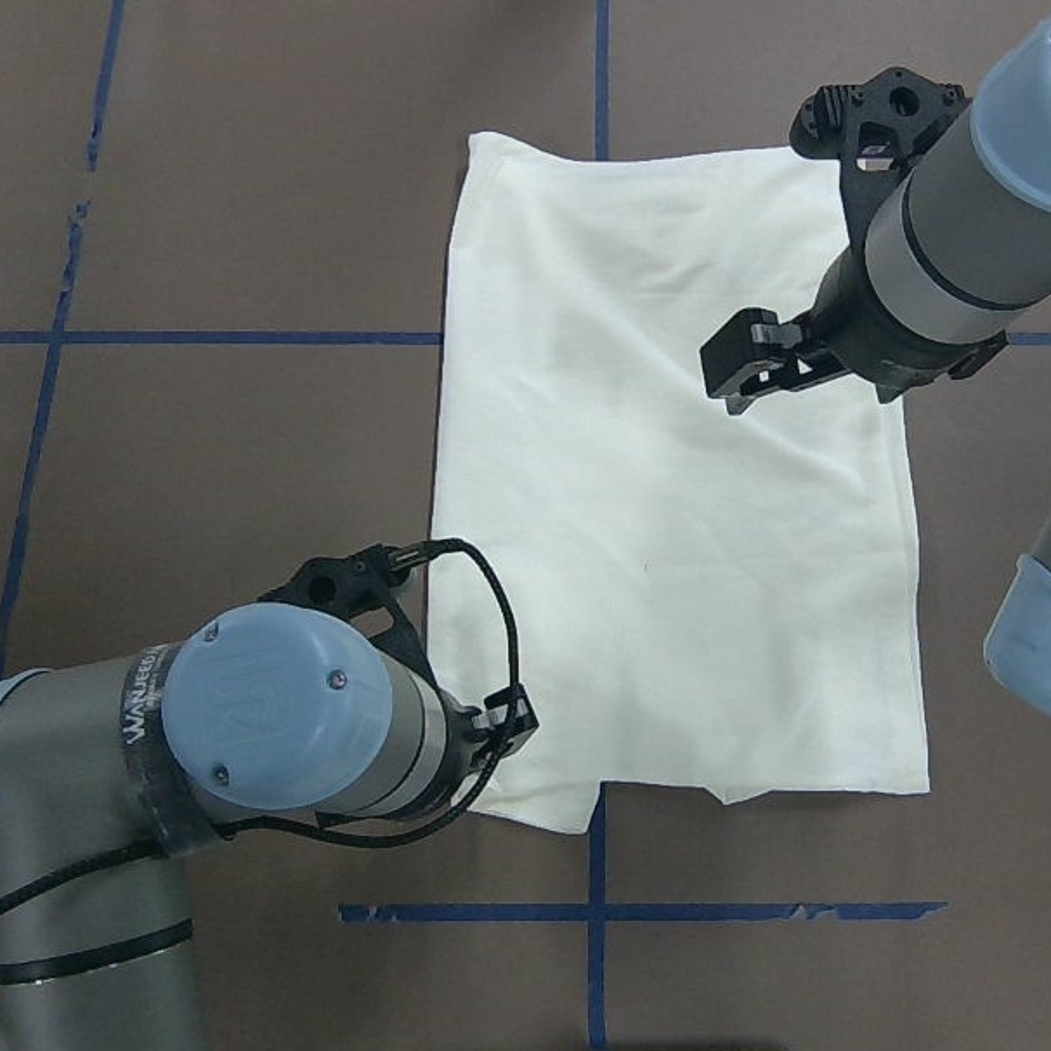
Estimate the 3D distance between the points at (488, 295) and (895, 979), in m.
0.539
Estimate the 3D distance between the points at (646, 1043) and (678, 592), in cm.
28.0
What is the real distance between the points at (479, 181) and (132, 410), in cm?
30.6
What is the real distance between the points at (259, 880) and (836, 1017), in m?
0.368
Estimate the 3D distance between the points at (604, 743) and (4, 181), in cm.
63.7
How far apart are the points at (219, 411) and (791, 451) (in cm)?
41.3
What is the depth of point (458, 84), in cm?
98.0
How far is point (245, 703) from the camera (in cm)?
45.1
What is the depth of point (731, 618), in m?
0.817
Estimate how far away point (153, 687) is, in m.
0.479
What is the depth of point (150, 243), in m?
0.929
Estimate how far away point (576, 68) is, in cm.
98.5
